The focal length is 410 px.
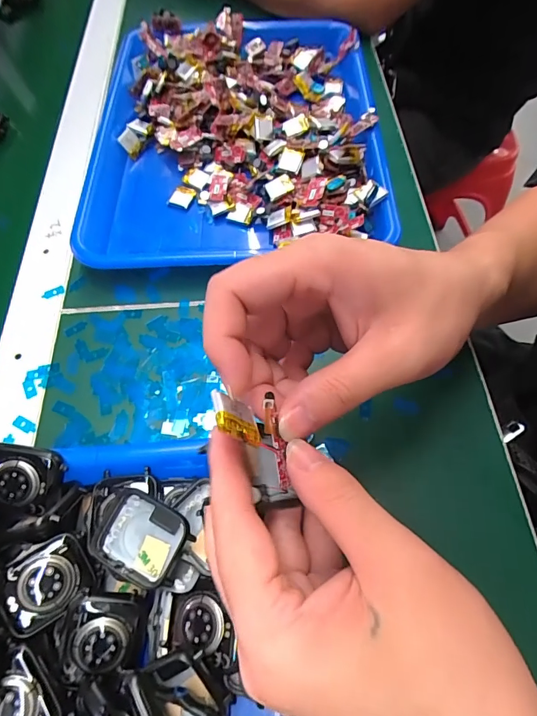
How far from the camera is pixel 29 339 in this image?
30.2cm

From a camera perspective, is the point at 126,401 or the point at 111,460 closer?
the point at 111,460

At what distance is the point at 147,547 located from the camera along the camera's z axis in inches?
8.24

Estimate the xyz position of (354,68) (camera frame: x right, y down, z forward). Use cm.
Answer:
(8.9, -29.8, 42.4)

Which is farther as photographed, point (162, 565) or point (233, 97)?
point (233, 97)

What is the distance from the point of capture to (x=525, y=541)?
0.235 metres

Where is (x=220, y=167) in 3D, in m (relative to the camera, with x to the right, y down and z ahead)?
(-0.042, -0.169, 0.365)

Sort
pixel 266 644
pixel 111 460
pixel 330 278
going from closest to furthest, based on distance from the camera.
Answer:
pixel 266 644 → pixel 330 278 → pixel 111 460

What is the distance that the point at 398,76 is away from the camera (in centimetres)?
67.2

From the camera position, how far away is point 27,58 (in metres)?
1.066

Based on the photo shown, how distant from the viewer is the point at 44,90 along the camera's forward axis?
3.694 ft

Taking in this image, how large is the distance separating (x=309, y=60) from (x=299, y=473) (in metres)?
0.448

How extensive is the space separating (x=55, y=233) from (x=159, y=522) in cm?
26.7

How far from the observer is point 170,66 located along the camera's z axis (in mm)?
402

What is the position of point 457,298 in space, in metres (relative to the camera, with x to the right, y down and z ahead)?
(0.081, -0.025, 0.174)

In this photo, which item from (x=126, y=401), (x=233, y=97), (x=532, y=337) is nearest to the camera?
(x=126, y=401)

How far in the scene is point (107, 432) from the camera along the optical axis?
269mm

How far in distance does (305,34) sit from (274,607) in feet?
1.833

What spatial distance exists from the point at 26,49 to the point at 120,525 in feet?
4.291

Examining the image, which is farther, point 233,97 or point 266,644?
point 233,97

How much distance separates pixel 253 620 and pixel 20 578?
5.66 inches

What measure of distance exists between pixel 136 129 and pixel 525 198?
1.113ft

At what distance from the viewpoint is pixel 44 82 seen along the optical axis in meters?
1.111
